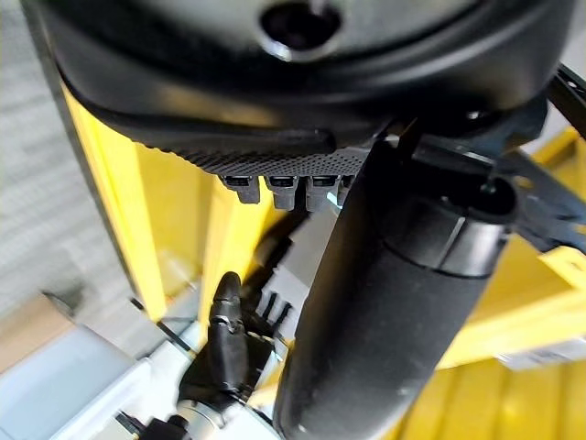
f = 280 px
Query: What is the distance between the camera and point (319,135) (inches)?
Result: 2.6 in
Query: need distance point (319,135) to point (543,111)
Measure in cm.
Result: 4.8 cm
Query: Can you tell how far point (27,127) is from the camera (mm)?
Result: 697 mm
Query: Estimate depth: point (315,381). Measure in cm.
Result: 8.1 cm
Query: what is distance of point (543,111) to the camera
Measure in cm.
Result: 5.9 cm
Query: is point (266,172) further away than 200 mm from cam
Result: no
